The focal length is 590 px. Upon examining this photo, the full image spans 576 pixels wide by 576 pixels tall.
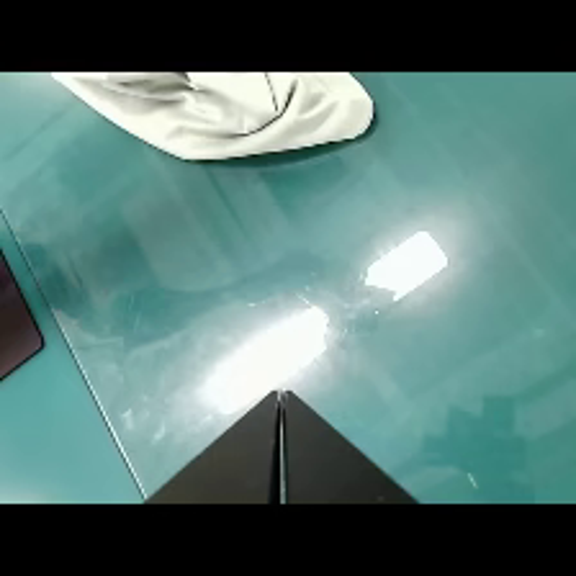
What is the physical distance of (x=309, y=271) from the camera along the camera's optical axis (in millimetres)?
510

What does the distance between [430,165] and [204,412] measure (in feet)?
0.939

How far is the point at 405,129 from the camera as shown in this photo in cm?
49.3

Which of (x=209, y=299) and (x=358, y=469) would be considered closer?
(x=358, y=469)

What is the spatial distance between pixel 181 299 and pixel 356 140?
0.694ft

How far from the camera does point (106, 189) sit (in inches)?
23.59

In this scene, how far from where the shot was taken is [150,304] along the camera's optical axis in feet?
1.852

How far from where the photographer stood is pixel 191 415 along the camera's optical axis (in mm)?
535

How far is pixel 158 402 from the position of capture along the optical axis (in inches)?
21.61

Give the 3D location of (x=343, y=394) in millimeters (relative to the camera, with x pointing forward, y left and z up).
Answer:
(487, -77, -62)

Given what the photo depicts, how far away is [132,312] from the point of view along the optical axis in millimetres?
571

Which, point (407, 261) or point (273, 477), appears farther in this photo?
point (407, 261)

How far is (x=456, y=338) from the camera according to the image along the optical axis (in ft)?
1.507

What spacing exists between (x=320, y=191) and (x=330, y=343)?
133 millimetres

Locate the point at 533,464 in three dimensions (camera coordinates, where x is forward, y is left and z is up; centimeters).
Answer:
(43.0, -20.6, -10.5)

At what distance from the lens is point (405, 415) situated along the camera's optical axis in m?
0.467

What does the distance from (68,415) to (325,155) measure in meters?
0.349

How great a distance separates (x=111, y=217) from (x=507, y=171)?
365 millimetres

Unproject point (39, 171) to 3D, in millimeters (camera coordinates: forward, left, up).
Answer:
(634, 226, 160)

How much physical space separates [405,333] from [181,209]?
241 millimetres
